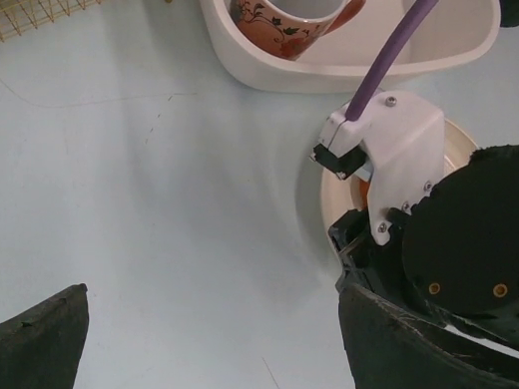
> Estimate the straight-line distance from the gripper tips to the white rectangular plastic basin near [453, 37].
around 407 millimeters
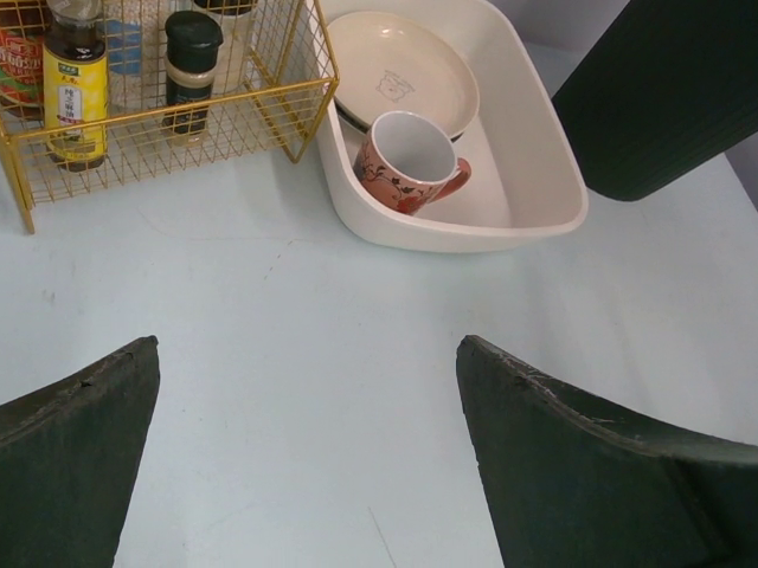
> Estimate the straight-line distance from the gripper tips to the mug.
around 297 millimeters
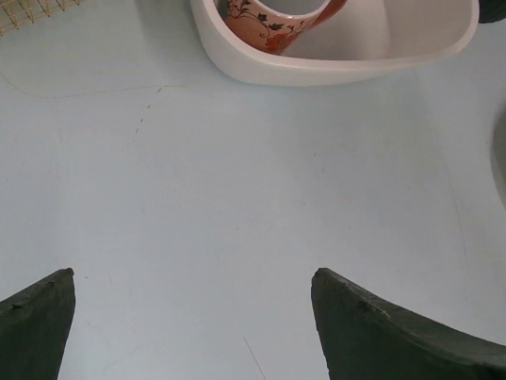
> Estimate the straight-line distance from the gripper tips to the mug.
around 236 millimeters
